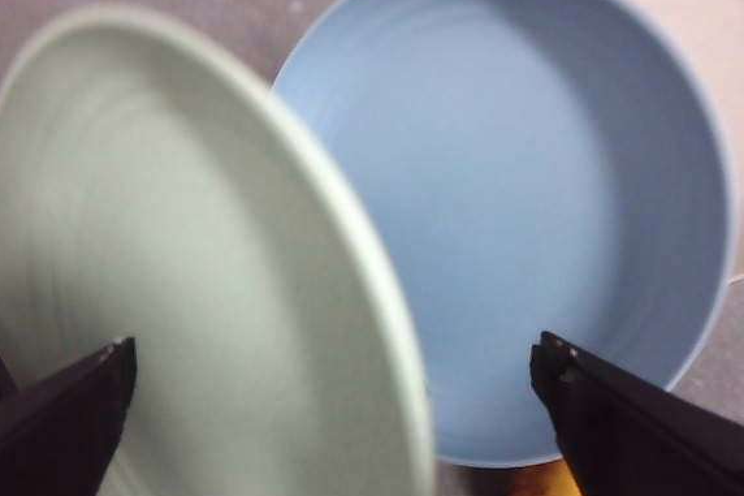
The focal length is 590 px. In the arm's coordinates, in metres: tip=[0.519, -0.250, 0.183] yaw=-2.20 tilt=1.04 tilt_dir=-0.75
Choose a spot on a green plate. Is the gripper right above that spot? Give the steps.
Green plate: pixel (186, 274)
Going straight down, the gripper lands at: (314, 409)
Gap right in the image ≈ -0.041 m
Gap up in the image ≈ 0.047 m
Image right, in the arm's axes = (cos(yaw), sin(yaw)) = (cos(-2.20), sin(-2.20)) = (-0.589, -0.808)
Image up, in the arm's axes = (-sin(yaw), cos(yaw)) = (0.808, -0.589)
Move = gap right × image right + gap up × image up = -0.041 × (-0.589, -0.808) + 0.047 × (0.808, -0.589) = (0.062, 0.005) m
New position = tip + move = (0.519, -0.250) + (0.062, 0.005) = (0.581, -0.245) m
Distance to move = √(0.062² + 0.005²) = 0.062 m
Lined up (within 0.02 m)? 0.062 ≥ 0.02, so no
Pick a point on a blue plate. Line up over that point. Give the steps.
Blue plate: pixel (535, 182)
Going straight down, the gripper lands at: (314, 409)
Gap right in the image ≈ 0.086 m
Gap up in the image ≈ 0.100 m
Image right, in the arm's axes = (cos(yaw), sin(yaw)) = (cos(-2.20), sin(-2.20)) = (-0.589, -0.808)
Image up, in the arm's axes = (-sin(yaw), cos(yaw)) = (0.808, -0.589)
Move = gap right × image right + gap up × image up = 0.086 × (-0.589, -0.808) + 0.100 × (0.808, -0.589) = (0.030, -0.128) m
New position = tip + move = (0.519, -0.250) + (0.030, -0.128) = (0.549, -0.378) m
Distance to move = √(0.030² + (-0.128)²) = 0.131 m
Lined up before the move (within 0.02 m)? 0.131 ≥ 0.02, so no
